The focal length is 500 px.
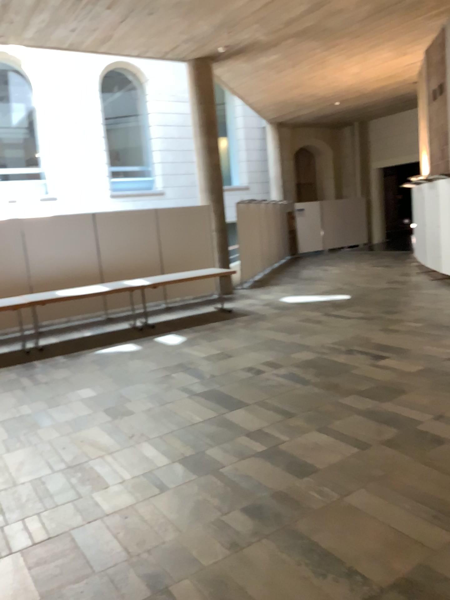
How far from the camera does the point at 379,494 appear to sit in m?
2.76

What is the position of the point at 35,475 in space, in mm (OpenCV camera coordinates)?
(-1267, 1224, 3381)

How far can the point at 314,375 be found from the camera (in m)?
4.89

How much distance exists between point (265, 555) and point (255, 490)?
0.58 m

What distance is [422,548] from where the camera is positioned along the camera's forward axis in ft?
7.53

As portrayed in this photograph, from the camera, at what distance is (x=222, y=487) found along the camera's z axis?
2979 millimetres

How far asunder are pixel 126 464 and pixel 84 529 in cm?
72

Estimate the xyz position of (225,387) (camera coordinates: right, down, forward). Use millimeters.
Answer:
(10, 897, 4840)

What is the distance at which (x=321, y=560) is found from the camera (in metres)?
2.28

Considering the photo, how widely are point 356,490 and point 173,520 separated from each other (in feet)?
3.37

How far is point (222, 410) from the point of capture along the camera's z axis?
167 inches

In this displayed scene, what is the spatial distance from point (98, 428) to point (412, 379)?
8.99 ft

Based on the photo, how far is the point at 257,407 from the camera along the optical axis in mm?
4207

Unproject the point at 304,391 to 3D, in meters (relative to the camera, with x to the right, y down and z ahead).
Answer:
(0.72, 0.87, 4.48)

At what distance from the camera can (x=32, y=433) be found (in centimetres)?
408

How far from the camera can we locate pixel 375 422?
12.1 feet
